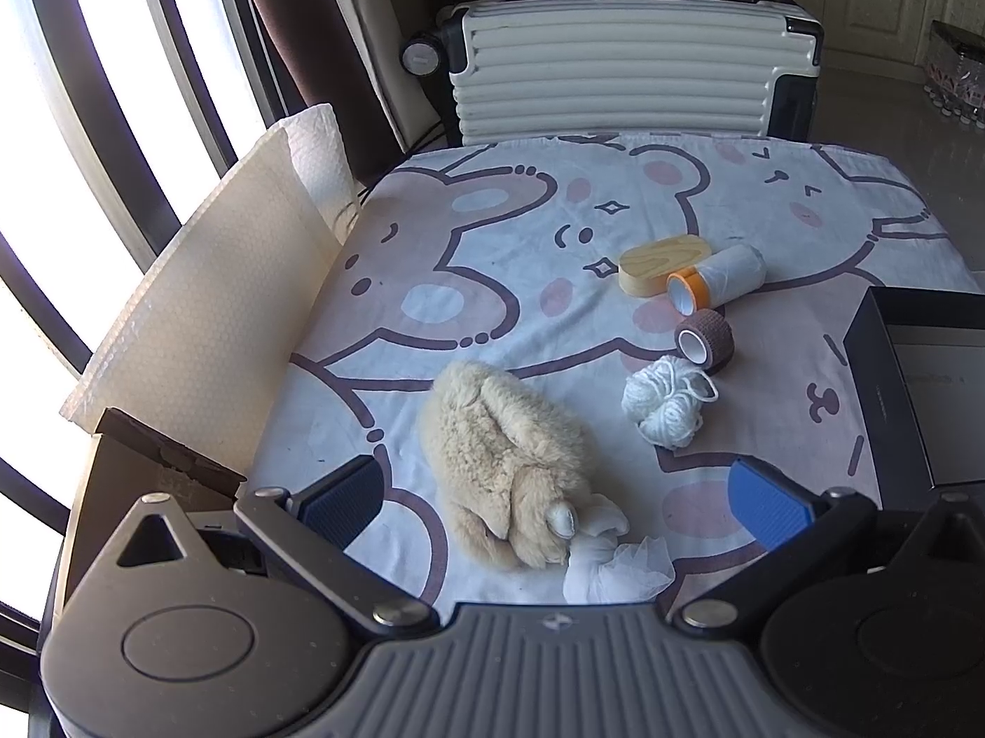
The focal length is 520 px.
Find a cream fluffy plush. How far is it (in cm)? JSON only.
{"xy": [508, 455], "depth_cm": 30.3}
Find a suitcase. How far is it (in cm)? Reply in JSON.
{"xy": [570, 57], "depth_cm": 57.8}
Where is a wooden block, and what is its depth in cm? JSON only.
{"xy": [644, 268], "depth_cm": 46.4}
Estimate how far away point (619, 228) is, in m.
0.533
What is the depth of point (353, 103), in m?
0.589
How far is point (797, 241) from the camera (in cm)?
50.6
